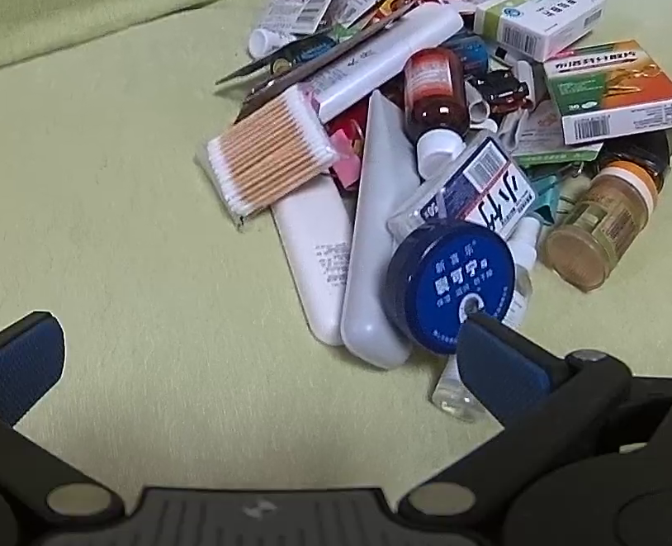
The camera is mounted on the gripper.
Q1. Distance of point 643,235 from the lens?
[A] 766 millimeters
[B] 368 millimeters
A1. [B]

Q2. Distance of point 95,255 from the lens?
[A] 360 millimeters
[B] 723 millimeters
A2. [A]

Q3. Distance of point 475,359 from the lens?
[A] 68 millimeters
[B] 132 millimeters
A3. [B]

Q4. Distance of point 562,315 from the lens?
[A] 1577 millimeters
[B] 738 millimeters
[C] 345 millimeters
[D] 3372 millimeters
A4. [C]

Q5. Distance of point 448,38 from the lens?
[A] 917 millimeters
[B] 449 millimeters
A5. [B]

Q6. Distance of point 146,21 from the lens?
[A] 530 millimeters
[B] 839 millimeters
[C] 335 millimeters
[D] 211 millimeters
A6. [A]

